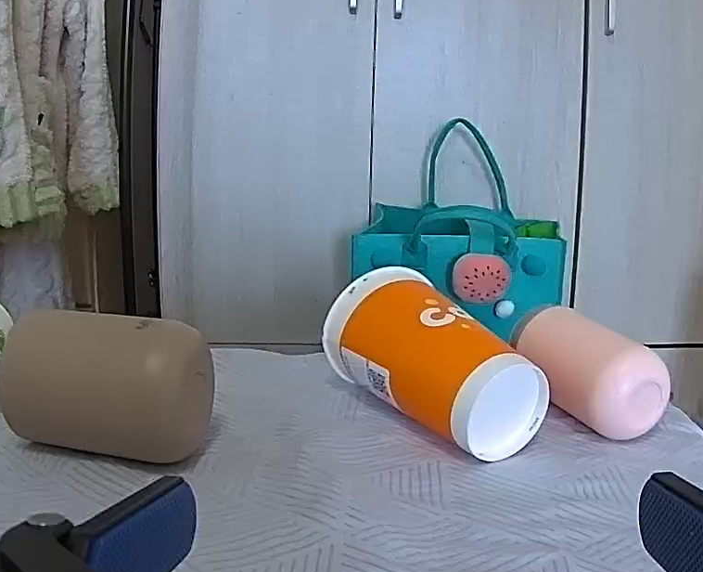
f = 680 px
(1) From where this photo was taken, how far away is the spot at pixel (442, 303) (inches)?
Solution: Roughly 16.2 in.
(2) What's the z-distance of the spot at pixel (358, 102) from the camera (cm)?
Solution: Roughly 107.2 cm.
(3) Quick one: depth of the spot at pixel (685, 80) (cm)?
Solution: Roughly 107.1 cm.
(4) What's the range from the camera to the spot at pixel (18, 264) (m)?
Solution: Roughly 1.076 m.
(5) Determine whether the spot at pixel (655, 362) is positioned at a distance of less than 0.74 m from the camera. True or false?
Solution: True.
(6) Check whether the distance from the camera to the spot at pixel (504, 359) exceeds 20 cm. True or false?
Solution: True.
